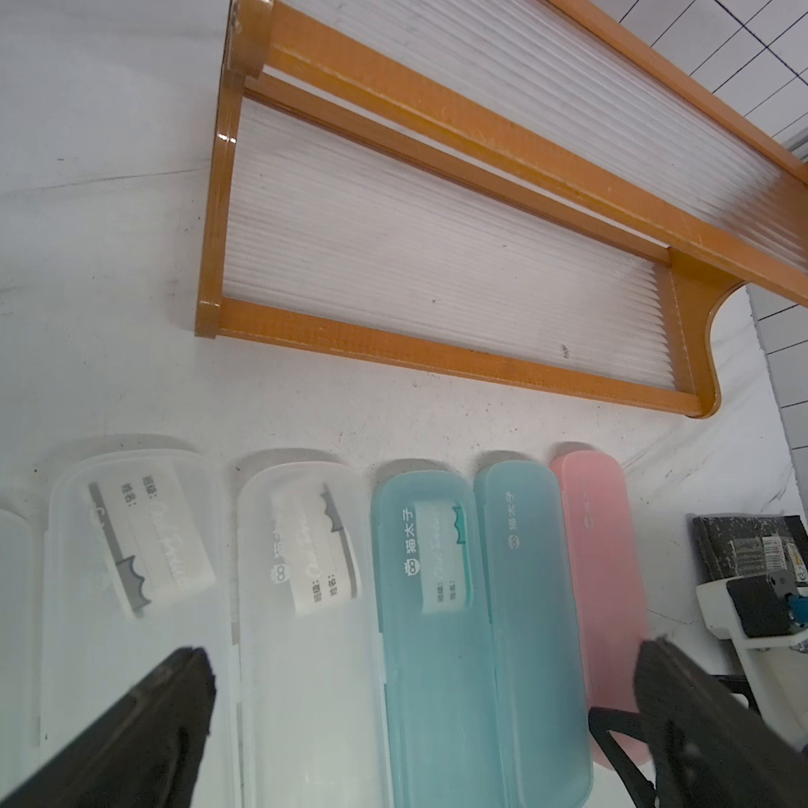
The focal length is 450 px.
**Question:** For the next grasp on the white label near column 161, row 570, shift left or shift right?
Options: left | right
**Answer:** left

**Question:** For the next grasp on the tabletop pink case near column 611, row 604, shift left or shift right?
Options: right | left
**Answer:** right

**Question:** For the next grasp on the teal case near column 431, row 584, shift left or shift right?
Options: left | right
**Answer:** right

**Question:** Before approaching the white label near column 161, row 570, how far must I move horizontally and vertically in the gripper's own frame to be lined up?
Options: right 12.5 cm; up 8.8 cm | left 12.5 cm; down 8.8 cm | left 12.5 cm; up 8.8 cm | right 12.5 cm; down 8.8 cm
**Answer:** left 12.5 cm; down 8.8 cm

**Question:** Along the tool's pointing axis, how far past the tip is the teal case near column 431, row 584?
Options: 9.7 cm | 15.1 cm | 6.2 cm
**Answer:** 15.1 cm

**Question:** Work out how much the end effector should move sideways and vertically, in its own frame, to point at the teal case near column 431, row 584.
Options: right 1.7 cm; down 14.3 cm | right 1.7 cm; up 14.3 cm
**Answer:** right 1.7 cm; down 14.3 cm

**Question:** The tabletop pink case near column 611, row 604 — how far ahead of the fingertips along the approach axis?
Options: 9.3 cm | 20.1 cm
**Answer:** 20.1 cm

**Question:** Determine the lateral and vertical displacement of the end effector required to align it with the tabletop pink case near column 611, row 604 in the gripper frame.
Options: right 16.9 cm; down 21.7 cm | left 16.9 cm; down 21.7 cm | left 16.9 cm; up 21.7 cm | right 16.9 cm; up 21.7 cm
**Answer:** right 16.9 cm; down 21.7 cm

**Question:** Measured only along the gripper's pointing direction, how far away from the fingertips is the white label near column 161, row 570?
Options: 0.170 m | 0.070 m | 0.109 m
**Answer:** 0.109 m

